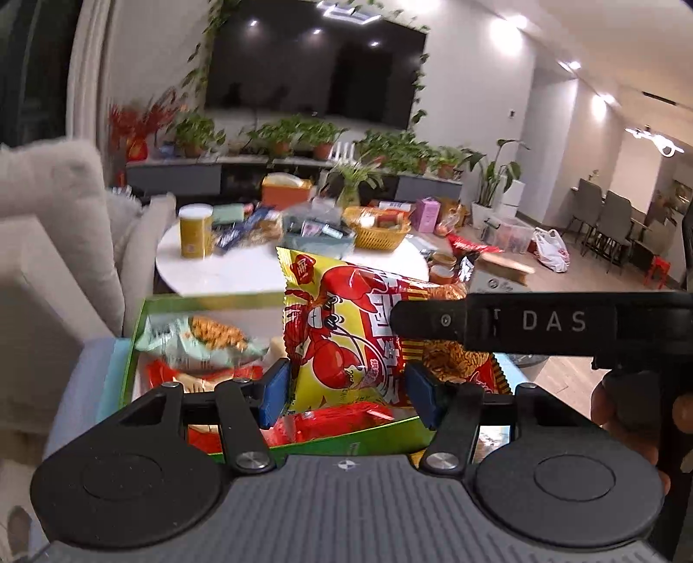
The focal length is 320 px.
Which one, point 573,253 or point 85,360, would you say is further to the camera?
point 573,253

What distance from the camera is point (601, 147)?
328.1 centimetres

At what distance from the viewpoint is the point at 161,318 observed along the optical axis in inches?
12.84

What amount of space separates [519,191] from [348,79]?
6.492 feet

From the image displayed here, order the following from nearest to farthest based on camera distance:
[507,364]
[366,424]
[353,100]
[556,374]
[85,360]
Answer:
[366,424] → [85,360] → [507,364] → [556,374] → [353,100]

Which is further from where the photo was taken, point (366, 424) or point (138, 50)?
point (138, 50)

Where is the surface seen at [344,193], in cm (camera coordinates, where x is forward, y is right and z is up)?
(112.1, -0.6, 34.3)

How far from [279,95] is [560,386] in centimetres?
240.7

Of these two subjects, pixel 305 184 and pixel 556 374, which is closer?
pixel 305 184

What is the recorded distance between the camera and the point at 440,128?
2490 mm

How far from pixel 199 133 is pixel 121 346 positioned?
192.5 cm

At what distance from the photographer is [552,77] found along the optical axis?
2.713 m

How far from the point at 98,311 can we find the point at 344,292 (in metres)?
0.485

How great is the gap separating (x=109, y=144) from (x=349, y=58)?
178.7 cm

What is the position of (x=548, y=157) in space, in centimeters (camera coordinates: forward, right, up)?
(322.7, 251.9, 165.5)

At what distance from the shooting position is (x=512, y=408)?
0.085 m

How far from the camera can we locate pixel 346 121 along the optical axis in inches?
86.96

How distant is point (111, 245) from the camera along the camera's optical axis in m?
0.413

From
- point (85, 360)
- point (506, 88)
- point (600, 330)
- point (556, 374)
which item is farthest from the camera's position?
point (506, 88)

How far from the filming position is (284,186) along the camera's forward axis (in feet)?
3.497

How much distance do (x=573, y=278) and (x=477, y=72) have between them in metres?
2.047

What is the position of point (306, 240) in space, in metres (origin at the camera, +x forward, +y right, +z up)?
(0.796, -0.099, 0.124)

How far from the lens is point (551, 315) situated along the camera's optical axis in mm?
81
